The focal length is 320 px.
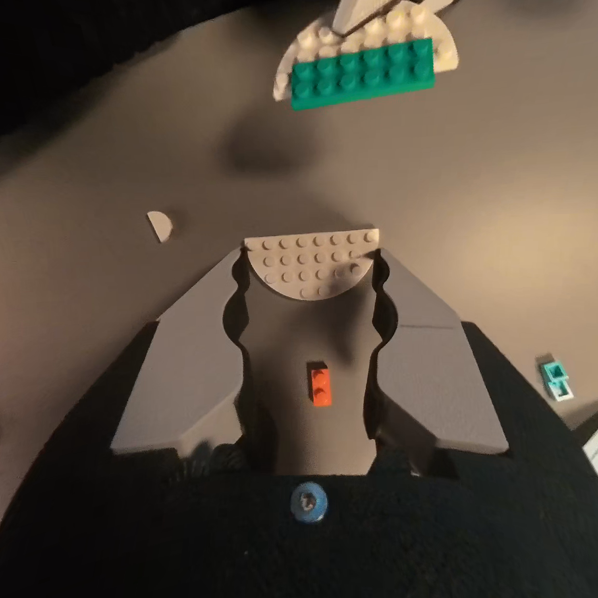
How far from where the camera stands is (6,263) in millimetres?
160

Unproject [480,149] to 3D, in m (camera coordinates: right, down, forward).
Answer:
(0.091, -0.076, 0.153)

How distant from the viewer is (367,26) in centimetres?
10.6

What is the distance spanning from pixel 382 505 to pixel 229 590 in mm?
24

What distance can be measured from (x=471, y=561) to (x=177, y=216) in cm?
16.0

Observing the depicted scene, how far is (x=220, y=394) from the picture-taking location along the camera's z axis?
7.4 cm

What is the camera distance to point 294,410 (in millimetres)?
152

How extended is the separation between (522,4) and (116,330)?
0.869ft

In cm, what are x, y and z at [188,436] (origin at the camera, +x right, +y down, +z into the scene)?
(-2.2, 2.7, 6.6)

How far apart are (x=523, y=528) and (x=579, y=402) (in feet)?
0.445

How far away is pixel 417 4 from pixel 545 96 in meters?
0.099

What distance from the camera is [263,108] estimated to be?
15.8 cm

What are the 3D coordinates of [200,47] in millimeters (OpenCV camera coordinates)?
(-51, -131, 161)

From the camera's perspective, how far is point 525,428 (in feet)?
0.211

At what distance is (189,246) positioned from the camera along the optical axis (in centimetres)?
15.7

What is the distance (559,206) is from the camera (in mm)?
150

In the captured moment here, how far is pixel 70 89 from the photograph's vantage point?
15.5 cm

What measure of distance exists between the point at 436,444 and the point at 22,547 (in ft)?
0.230
